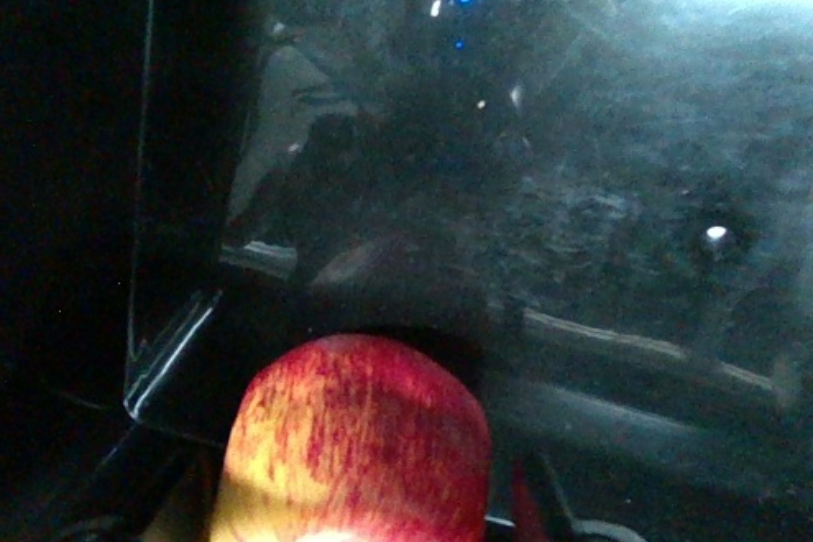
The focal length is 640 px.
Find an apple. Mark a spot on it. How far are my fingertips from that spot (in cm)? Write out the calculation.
Where the fingertips would meet: at (359, 497), depth ≈ 16.4 cm
Apple: at (349, 519), depth ≈ 12.7 cm
Forward = object depth - fingertip depth = 12.7 - 16.4 = -3.7 cm
Right of the fingertips ≈ 0.0 cm
Down from the fingertips ≈ -0.9 cm
Straight-line distance = √(forward² + right² + down²) = √((-3.7)² + 0.0² + (-0.9)²) = 3.8 cm
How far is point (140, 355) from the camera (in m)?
0.196
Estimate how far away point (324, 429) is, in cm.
13.6
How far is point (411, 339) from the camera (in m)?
0.182
